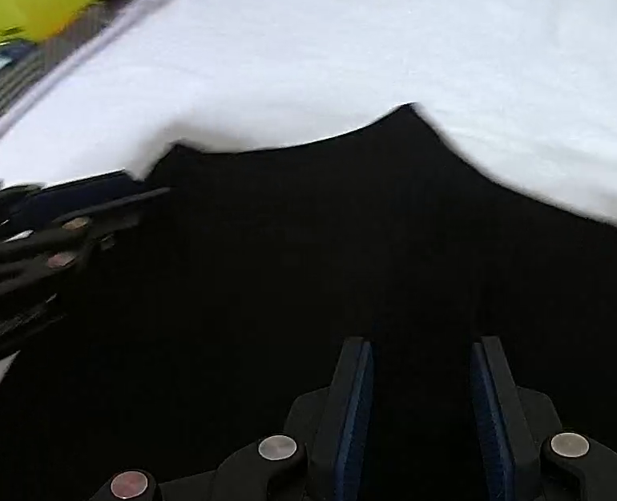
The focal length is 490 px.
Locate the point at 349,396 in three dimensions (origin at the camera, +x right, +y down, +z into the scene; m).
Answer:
(0.007, 0.028, 0.091)

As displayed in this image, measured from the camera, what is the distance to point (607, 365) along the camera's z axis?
11.6cm

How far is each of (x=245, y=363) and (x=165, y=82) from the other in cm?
25.7

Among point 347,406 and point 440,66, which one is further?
point 440,66

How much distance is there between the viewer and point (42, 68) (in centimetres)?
49.2

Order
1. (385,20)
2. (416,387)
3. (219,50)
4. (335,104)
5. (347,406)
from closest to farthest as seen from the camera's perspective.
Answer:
(347,406), (416,387), (335,104), (385,20), (219,50)

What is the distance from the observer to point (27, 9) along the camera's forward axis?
46.6 centimetres

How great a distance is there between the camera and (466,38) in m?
0.277

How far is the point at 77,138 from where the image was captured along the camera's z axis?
33.0cm

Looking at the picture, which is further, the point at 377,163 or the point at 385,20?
the point at 385,20

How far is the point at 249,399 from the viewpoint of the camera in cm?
15.3

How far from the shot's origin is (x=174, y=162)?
0.244m

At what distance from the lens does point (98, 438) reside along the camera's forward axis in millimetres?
160

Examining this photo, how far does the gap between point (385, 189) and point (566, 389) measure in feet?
0.334

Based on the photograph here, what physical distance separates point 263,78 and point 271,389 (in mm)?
215

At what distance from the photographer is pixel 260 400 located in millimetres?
151

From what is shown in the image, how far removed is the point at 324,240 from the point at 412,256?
3.6 cm

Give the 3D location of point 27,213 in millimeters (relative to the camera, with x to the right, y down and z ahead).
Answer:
(-114, -13, 175)

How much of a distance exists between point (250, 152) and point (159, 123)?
0.344 feet

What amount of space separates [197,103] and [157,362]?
7.46 inches

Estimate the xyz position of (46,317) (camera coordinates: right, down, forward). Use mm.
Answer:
(-73, 18, 122)

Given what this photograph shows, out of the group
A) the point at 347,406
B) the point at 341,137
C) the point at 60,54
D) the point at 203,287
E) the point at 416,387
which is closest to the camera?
the point at 347,406

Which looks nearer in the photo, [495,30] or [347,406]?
[347,406]
